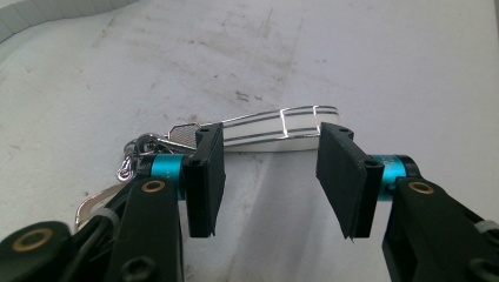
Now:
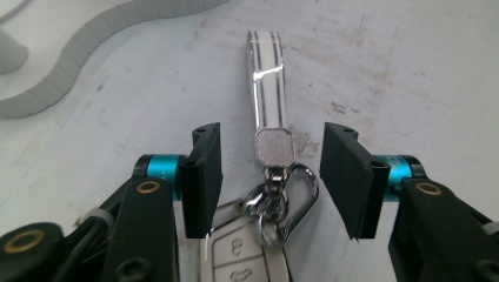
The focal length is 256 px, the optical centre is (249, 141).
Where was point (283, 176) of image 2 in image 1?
hidden
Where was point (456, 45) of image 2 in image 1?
[355, 34]
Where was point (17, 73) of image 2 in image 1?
out of view
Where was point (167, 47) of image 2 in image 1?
[73, 46]
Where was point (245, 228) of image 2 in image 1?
hidden
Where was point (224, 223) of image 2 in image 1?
hidden
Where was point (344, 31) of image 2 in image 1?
[251, 24]
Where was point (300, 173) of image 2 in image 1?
hidden
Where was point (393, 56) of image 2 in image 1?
[297, 46]
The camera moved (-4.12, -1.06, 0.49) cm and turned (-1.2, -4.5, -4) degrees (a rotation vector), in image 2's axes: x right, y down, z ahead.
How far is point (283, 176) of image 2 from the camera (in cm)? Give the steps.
In image 1: hidden, so can't triangulate
Estimated depth ≈ 9.4 cm
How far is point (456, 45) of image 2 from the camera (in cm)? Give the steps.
In image 1: (355, 34)
Lens distortion: small
With the camera's turn undone = (355, 34) rotated by (1.2, 4.5, 4) degrees = (388, 32)
Disparity in x = 388 − 456 = -68 px
Pixels from centre = 388 − 249 = 139 px
Depth = (focal length × move right − pixels from centre × move ahead) / disparity = (256 × (-4.12) − 139 × 0.49) / (-68) = (-1054.72 − 68.11) / (-68) = -1122.83 / (-68) = 16.5 cm
